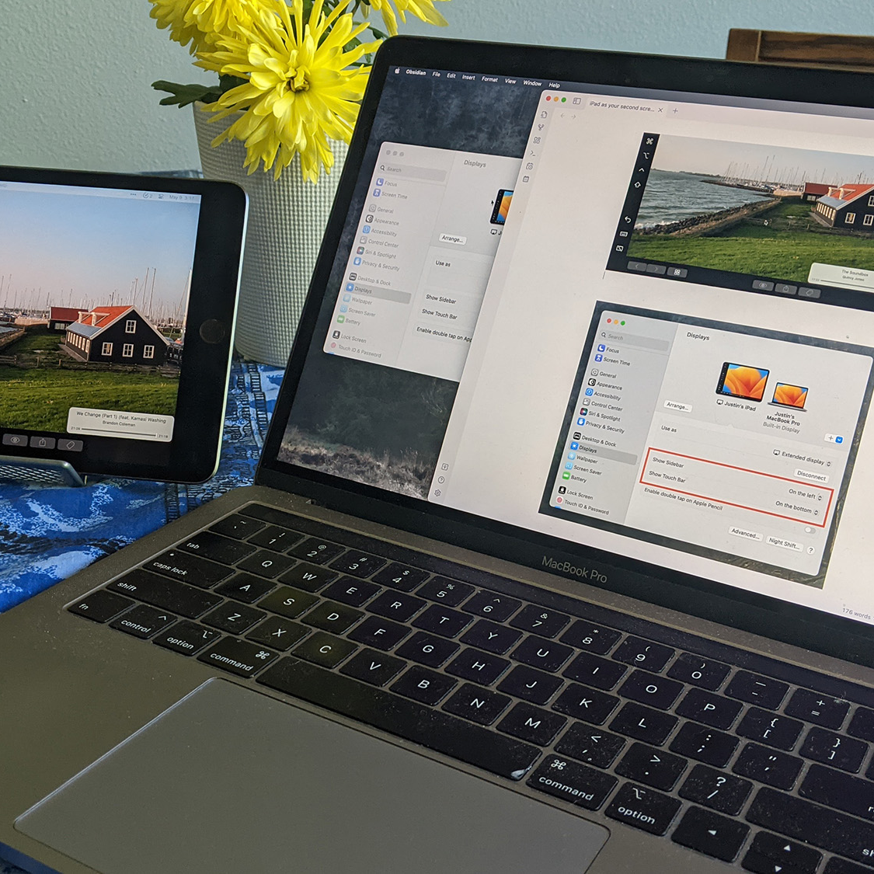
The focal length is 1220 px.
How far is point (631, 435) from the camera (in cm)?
45.8
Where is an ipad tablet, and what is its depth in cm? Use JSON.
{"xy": [15, 316], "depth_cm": 54.9}
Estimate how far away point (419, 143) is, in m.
0.513
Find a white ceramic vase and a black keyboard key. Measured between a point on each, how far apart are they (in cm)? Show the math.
White ceramic vase: pixel (270, 238), depth ≈ 62.6 cm
Black keyboard key: pixel (401, 719), depth ≈ 39.0 cm
Gap across the image ≈ 20.4 cm
Depth gap = 62.6 - 39.0 = 23.6 cm
Straight-line distance = sqrt(gap across the image^2 + depth gap^2) = sqrt(20.4^2 + 23.6^2) = 31.2 cm
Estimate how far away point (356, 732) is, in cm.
38.5
